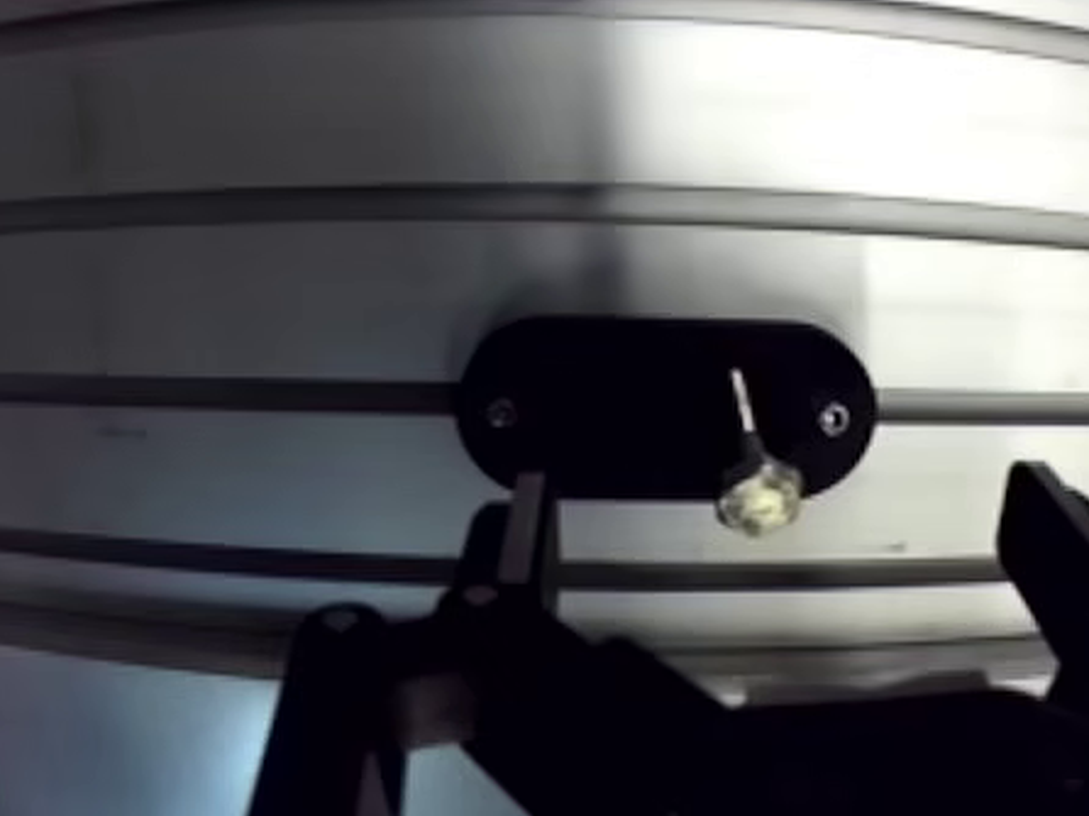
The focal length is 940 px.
> Quick one: is the black oval plate seen at (616, 409) under 6.2 centimeters wide?
yes
> So which is further, the thin silver bolt seen at (755, 462) or the black oval plate seen at (616, 409)? Answer in a sentence.
Between the thin silver bolt seen at (755, 462) and the black oval plate seen at (616, 409), the object deeper in the scene is the black oval plate.
> How far does the black oval plate seen at (616, 409) extend at its longest? Answer in a sentence.
Measured end to end, the black oval plate seen at (616, 409) is approximately 10.3 centimeters.
> How far back from the lens is the slotted aluminium table seen at (323, 262)? Answer in a sentence.
The slotted aluminium table seen at (323, 262) appears at a camera distance of 22.4 centimeters.
